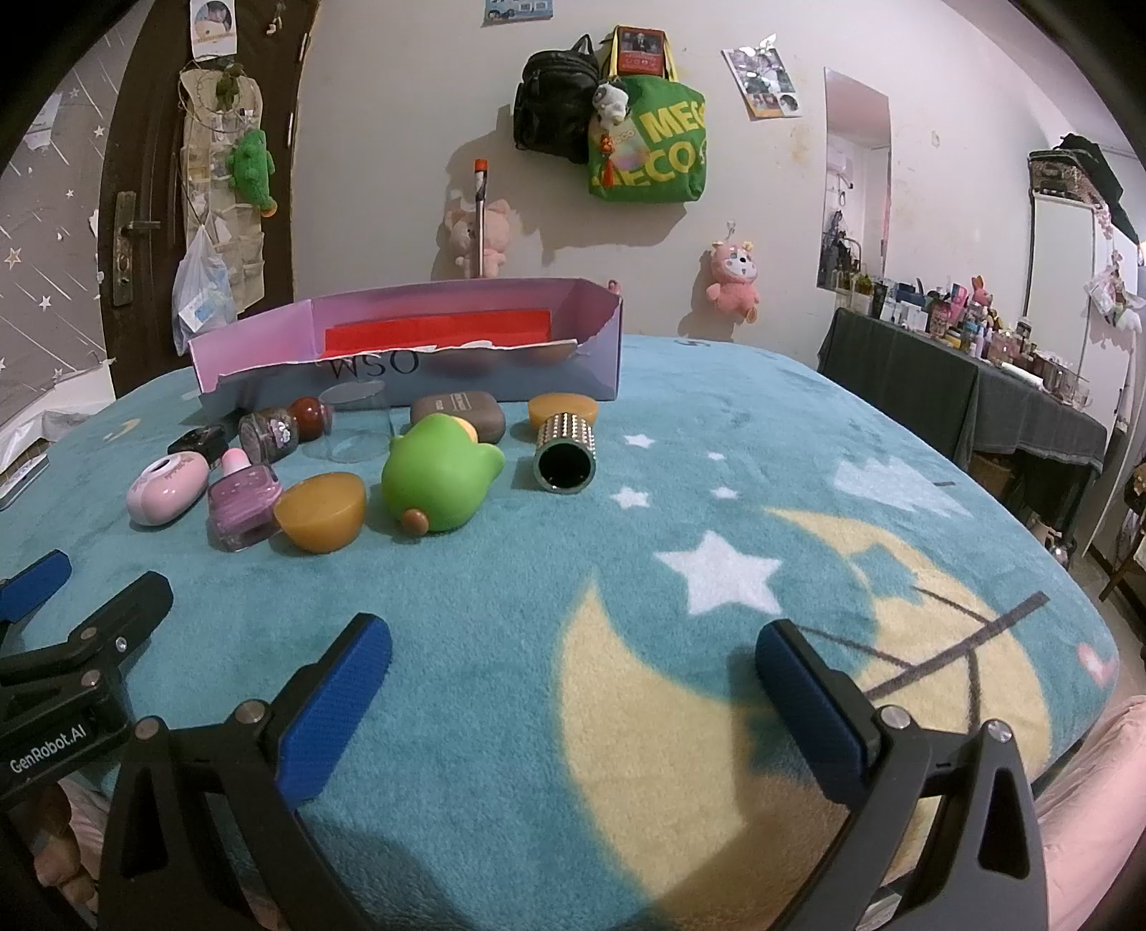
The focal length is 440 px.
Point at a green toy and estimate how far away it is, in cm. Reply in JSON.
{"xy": [439, 473], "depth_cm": 14.5}
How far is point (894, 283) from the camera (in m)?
1.09
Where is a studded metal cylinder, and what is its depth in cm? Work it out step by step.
Pixel: (563, 457)
Endpoints: (564, 413), (564, 493)
Apparent size = 493 - 413 = 80 px
Physical size ≈ 3.6 cm
Distance from the camera = focal length × physical size / apparent size = 440 × 3.6 / 80 = 19.8 cm
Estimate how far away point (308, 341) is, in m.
0.40
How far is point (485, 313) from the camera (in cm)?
43.6
